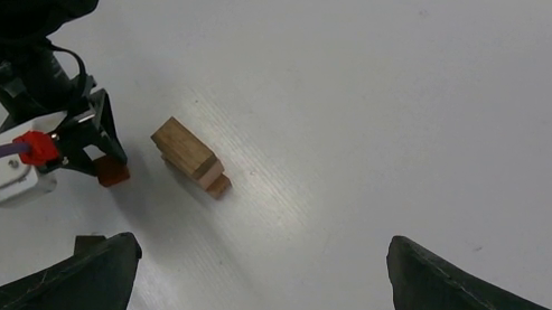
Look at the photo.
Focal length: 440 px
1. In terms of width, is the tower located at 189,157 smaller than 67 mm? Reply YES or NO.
YES
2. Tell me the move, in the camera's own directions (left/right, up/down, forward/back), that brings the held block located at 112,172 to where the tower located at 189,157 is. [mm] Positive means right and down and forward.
90, -13, -49
